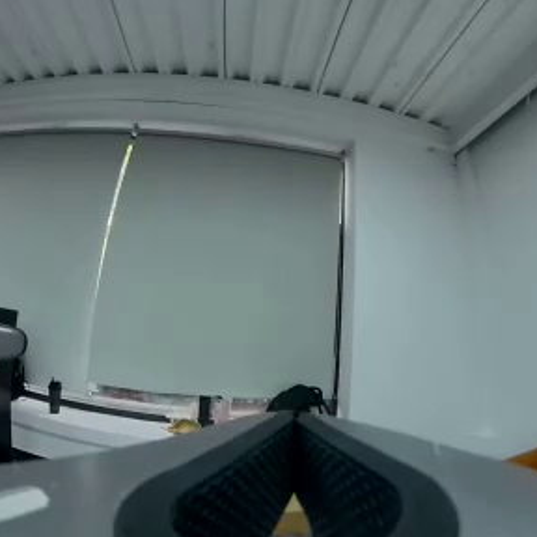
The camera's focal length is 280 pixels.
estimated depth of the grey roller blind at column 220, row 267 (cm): 189.0
